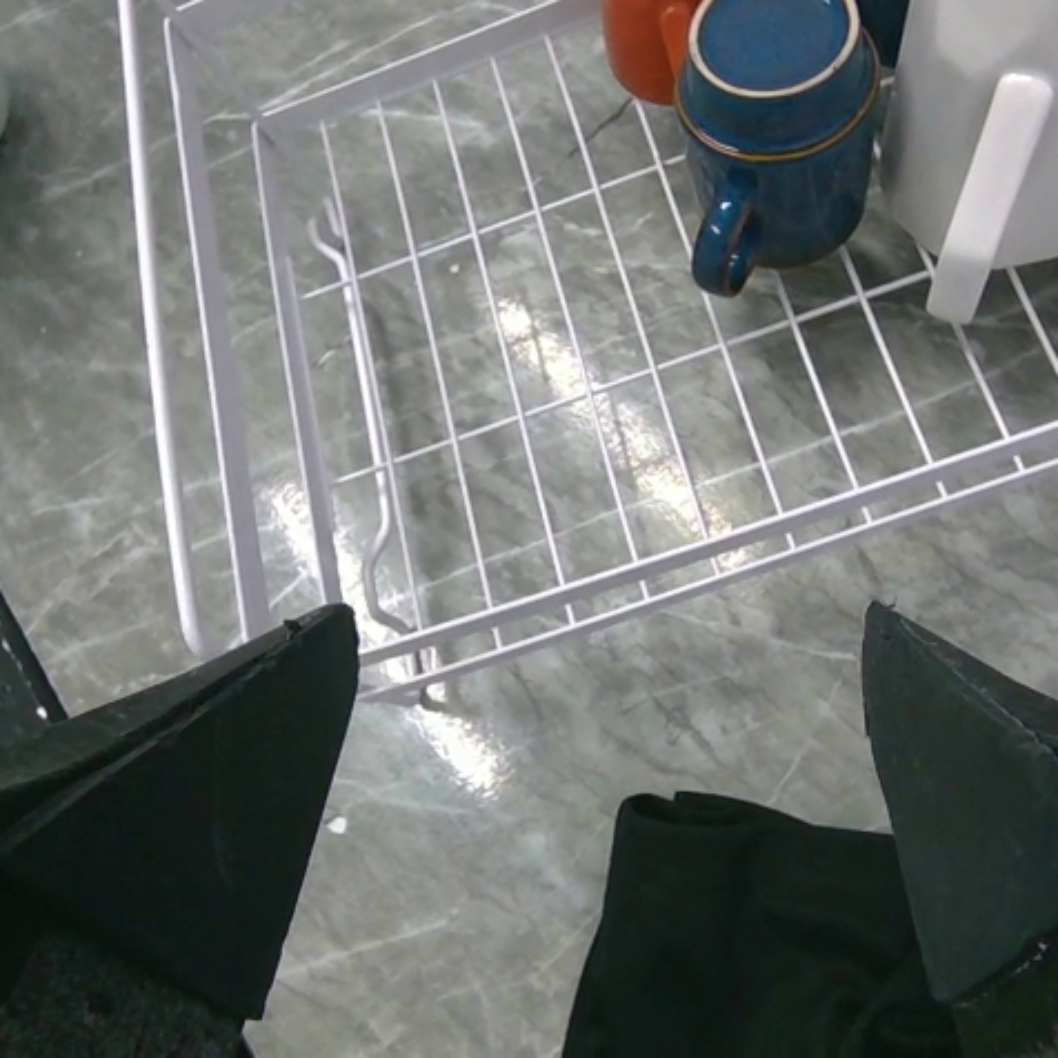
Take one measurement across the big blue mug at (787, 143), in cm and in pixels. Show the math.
True size ≈ 5.9 cm
Edge pixels: (687, 143), (872, 143)
Size in the image = 872 - 687 = 185 px
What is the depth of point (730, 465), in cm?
35.2
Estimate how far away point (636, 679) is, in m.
0.335
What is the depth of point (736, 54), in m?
0.254
